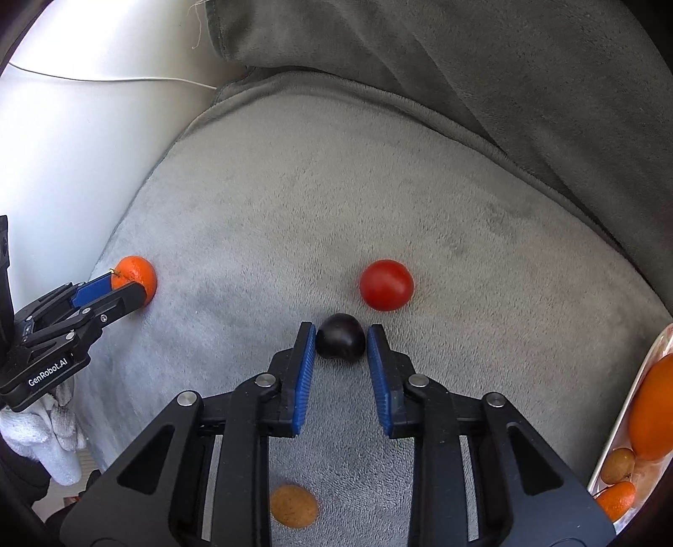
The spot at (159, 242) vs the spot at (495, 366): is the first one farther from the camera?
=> yep
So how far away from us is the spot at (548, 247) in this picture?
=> 11.6cm
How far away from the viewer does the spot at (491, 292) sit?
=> 11.7cm
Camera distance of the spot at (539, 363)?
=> 9.9cm
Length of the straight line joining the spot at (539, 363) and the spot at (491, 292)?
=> 5.0cm
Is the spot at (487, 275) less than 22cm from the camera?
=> yep
